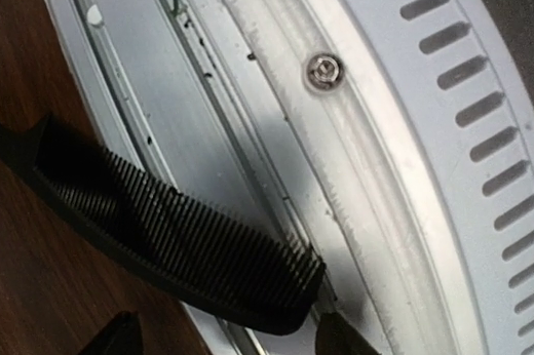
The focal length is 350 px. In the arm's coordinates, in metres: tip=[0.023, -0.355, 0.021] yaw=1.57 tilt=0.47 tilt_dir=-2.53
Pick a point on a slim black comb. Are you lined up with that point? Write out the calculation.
Slim black comb: at (256, 281)
Where the gripper would land: (235, 321)
Error right in the picture ≈ 0.006 m
Error up in the picture ≈ 0.014 m
Picture right, in the arm's axes = (cos(yaw), sin(yaw)) = (cos(1.57), sin(1.57)) = (0.001, 1.000)
Picture up, in the arm's axes = (-sin(yaw), cos(yaw)) = (-1.000, 0.001)
Move = error right × picture right + error up × picture up = 0.006 × (0.001, 1.000) + 0.014 × (-1.000, 0.001) = (-0.014, 0.006) m
Goal = tip + move = (0.023, -0.355) + (-0.014, 0.006) = (0.009, -0.349) m
Distance to move = √((-0.014)² + 0.006²) = 0.015 m
Lined up (within 0.02 m)? 0.015 < 0.02, so yes
